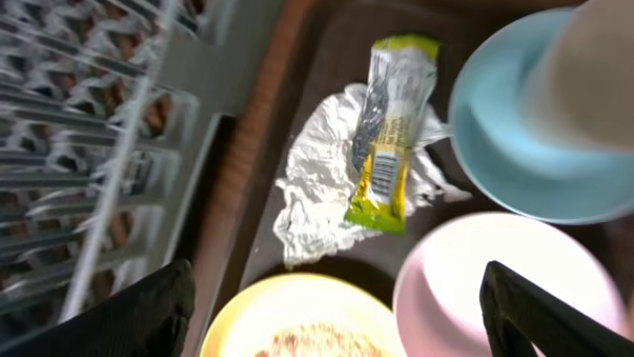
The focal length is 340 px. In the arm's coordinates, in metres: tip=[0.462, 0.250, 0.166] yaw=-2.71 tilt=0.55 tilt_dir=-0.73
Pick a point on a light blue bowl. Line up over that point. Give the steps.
Light blue bowl: at (566, 186)
Going straight down, the gripper lands at: (380, 234)
Error right in the image ≈ 0.114 m
Error up in the image ≈ 0.031 m
Image right, in the arm's axes = (cos(yaw), sin(yaw)) = (cos(-2.71), sin(-2.71)) = (-0.908, -0.418)
Image up, in the arm's axes = (-sin(yaw), cos(yaw)) = (0.418, -0.908)
Move = error right × image right + error up × image up = 0.114 × (-0.908, -0.418) + 0.031 × (0.418, -0.908) = (-0.091, -0.076) m
Goal = tip + move = (0.462, 0.250) + (-0.091, -0.076) = (0.371, 0.174) m
Length of the move = √((-0.091)² + (-0.076)²) = 0.119 m
Lined up to begin with (within 0.02 m)? 0.119 ≥ 0.02, so no
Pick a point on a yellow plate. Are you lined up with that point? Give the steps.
Yellow plate: at (292, 299)
Going straight down, the gripper lands at: (380, 234)
Error right in the image ≈ -0.072 m
Error up in the image ≈ -0.057 m
Image right, in the arm's axes = (cos(yaw), sin(yaw)) = (cos(-2.71), sin(-2.71)) = (-0.908, -0.418)
Image up, in the arm's axes = (-sin(yaw), cos(yaw)) = (0.418, -0.908)
Move = error right × image right + error up × image up = -0.072 × (-0.908, -0.418) + (-0.057) × (0.418, -0.908) = (0.042, 0.082) m
Goal = tip + move = (0.462, 0.250) + (0.042, 0.082) = (0.504, 0.332) m
Length of the move = √(0.042² + 0.082²) = 0.092 m
Lined up (within 0.02 m)? 0.092 ≥ 0.02, so no
